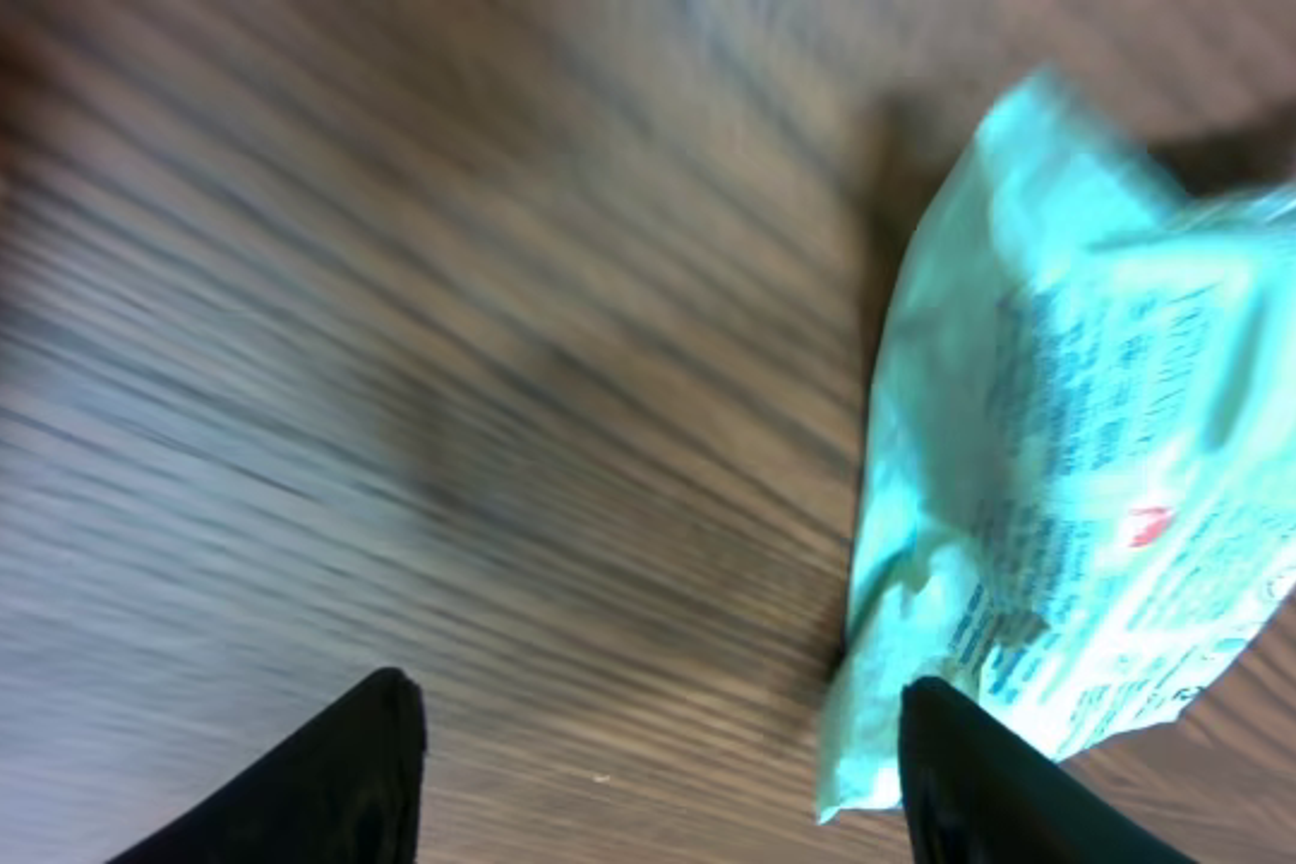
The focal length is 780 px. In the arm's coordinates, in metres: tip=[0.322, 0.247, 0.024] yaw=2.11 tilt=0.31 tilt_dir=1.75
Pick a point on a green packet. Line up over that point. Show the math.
Green packet: at (1158, 380)
Where the gripper would land: (625, 564)
Offset right in the image ≈ 0.062 m
Offset up in the image ≈ 0.035 m
Image right, in the arm's axes = (cos(yaw), sin(yaw)) = (cos(2.11), sin(2.11)) = (-0.513, 0.858)
Image up, in the arm's axes = (-sin(yaw), cos(yaw)) = (-0.858, -0.513)
Move = offset right · image right + offset up · image up = 0.062 · (-0.513, 0.858) + 0.035 · (-0.858, -0.513) = (-0.062, 0.035) m
Target = tip + move = (0.322, 0.247) + (-0.062, 0.035) = (0.260, 0.282) m
Length of the move = √((-0.062)² + 0.035²) = 0.071 m
Lined up already (within 0.02 m)? 0.071 ≥ 0.02, so no
